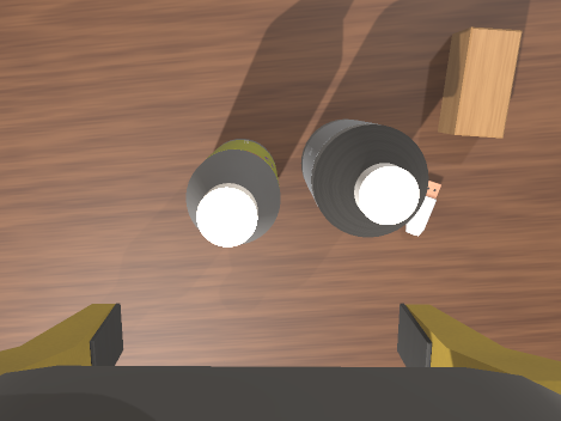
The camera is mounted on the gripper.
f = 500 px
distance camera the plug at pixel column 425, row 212 The camera is 39 cm from the plug at pixel column 425, row 212.
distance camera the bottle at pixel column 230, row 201 The camera is 24 cm from the bottle at pixel column 230, row 201.
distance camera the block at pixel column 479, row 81 The camera is 35 cm from the block at pixel column 479, row 81.
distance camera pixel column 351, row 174 The camera is 27 cm from pixel column 351, row 174.
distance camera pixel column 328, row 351 The camera is 43 cm from pixel column 328, row 351.
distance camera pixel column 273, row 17 The camera is 37 cm from pixel column 273, row 17.
